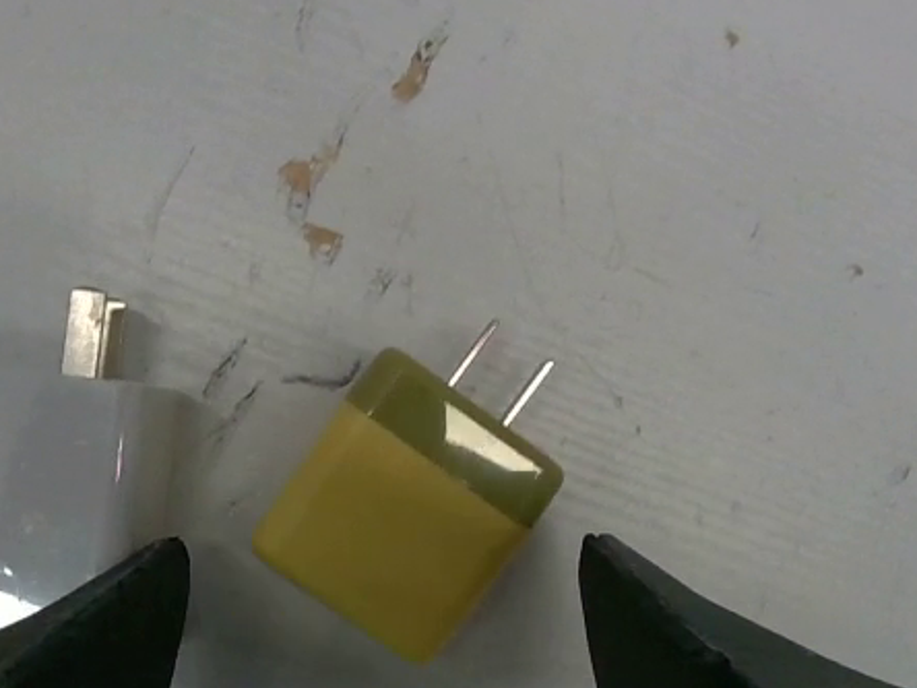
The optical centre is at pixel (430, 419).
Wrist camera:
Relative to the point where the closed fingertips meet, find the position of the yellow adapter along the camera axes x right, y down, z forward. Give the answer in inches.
[0.3, -0.5, -0.4]
